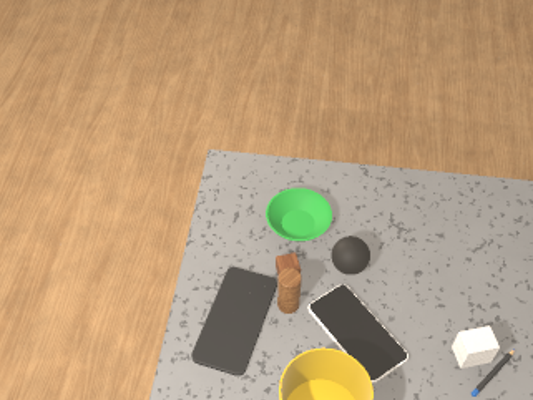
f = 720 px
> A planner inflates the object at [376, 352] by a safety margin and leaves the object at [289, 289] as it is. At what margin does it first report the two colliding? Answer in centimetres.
1.3
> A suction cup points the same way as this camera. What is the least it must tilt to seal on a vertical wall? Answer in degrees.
52
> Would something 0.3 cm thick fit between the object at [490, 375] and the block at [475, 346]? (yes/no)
yes
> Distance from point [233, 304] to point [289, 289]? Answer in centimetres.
9.9
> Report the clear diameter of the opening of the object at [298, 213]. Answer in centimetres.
9.5
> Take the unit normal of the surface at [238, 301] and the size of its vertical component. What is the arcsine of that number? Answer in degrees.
90
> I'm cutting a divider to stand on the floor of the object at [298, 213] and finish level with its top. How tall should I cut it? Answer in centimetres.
2.4
